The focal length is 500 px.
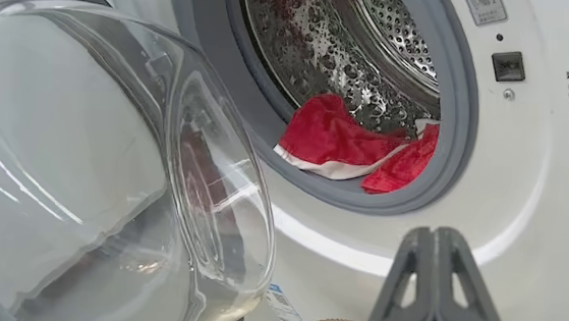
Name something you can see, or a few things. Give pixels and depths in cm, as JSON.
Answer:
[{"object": "clothes", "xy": [337, 137], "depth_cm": 56.3}]

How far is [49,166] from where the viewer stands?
0.292m

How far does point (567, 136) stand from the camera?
281 millimetres

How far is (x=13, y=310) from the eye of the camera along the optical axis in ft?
0.881

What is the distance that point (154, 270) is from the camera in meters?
0.310

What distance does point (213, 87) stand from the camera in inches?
16.18

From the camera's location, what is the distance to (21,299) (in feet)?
0.891

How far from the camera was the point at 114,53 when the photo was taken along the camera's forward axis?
0.351m

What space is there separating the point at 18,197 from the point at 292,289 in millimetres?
449

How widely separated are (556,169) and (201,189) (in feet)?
0.765

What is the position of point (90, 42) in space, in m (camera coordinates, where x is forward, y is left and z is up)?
(0.342, 0.113, 0.070)

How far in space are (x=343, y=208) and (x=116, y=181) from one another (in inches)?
10.30

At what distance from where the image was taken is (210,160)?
37.2 cm

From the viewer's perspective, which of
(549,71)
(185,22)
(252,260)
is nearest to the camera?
(549,71)

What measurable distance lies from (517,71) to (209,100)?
0.221 meters

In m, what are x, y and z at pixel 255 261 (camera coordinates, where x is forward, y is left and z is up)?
(0.359, 0.019, -0.069)

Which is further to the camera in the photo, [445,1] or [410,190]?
[410,190]

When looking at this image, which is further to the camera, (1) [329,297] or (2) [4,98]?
(1) [329,297]
